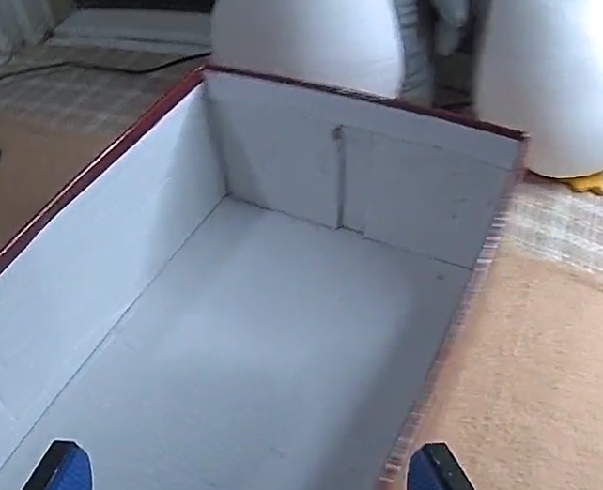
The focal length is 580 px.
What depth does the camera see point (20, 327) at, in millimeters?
Estimated at 248 millimeters.
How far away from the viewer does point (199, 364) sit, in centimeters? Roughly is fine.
It's 30 centimeters away.
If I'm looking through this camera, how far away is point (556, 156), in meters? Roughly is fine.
I'd estimate 0.37 meters.
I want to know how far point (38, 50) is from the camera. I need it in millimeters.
626 millimeters or so.
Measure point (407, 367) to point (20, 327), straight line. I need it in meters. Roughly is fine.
I get 0.20 meters.
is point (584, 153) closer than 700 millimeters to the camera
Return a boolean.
True
